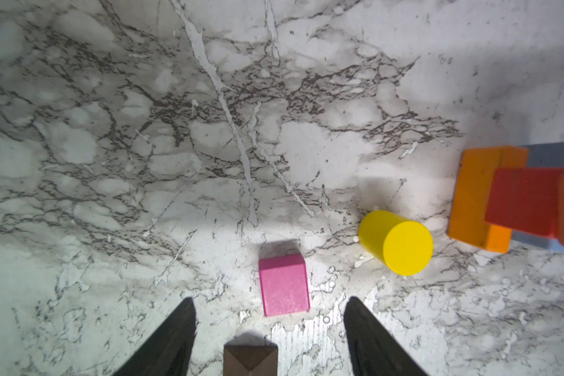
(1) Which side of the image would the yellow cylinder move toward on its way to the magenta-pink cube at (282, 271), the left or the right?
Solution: left
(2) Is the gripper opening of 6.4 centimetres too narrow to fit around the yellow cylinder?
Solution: No
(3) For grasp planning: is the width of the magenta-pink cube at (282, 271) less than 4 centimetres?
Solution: Yes
